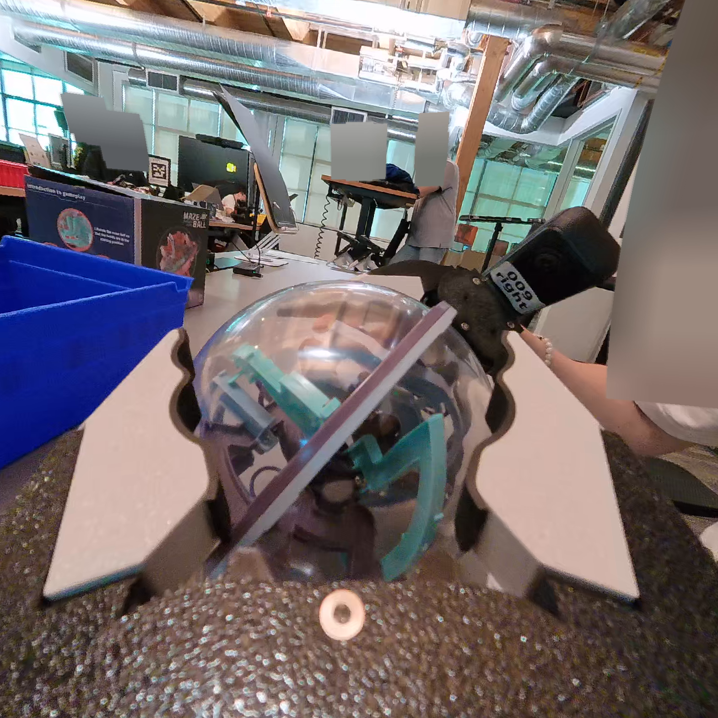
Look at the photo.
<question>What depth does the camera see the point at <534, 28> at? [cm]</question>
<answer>306.5</answer>
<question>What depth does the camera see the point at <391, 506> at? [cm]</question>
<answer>13.6</answer>
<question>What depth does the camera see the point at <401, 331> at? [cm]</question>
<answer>14.9</answer>
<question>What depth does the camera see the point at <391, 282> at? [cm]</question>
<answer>25.0</answer>
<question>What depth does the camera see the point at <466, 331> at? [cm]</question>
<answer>25.6</answer>
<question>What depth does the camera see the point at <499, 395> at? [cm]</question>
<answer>10.1</answer>
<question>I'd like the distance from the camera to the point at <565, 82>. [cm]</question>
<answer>373.7</answer>
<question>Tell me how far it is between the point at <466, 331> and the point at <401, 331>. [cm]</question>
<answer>12.1</answer>
